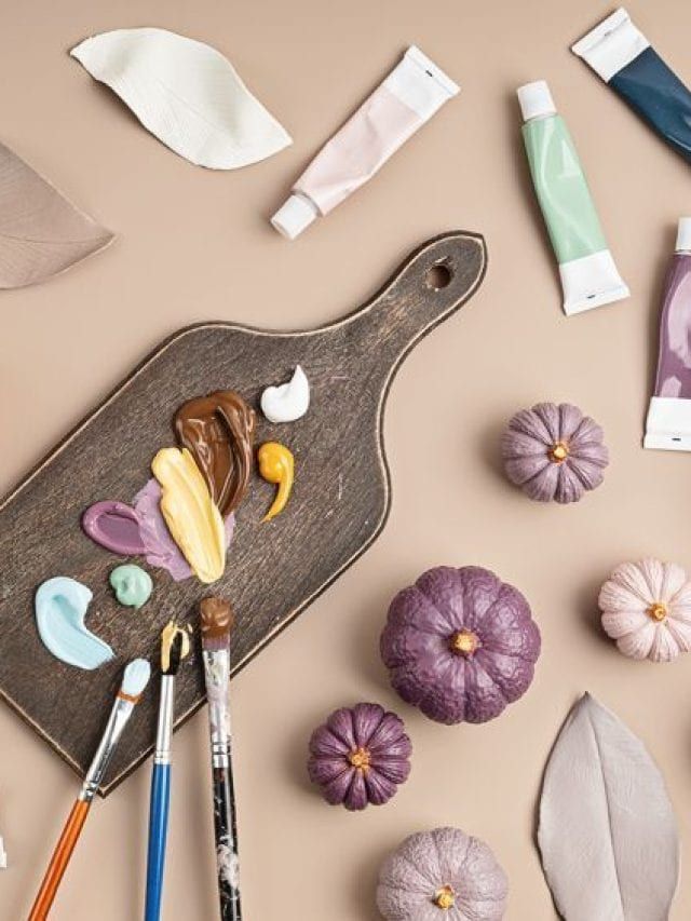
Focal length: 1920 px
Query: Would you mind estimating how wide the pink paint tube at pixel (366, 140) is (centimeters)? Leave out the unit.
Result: 2.4
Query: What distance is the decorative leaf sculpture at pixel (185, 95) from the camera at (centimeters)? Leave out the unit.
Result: 82.3
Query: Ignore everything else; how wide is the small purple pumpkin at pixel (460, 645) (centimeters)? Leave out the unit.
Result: 6.3
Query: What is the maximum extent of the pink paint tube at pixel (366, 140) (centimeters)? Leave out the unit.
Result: 9.8
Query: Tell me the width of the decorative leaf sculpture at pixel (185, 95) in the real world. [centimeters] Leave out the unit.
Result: 4.5
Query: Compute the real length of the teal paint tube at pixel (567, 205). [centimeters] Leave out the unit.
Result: 9.9
